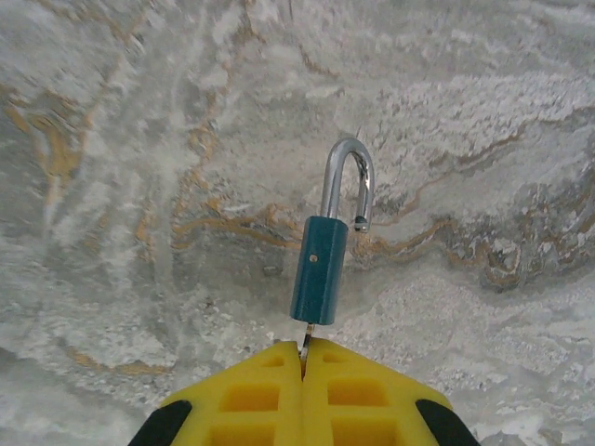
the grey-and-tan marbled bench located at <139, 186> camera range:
5 inches
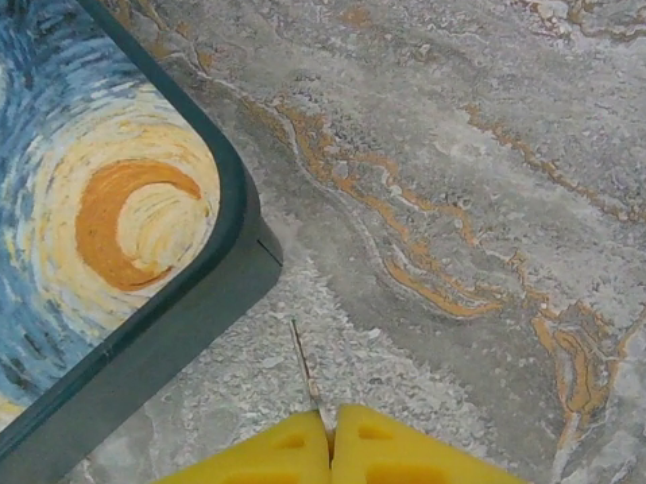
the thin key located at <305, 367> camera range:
6 inches
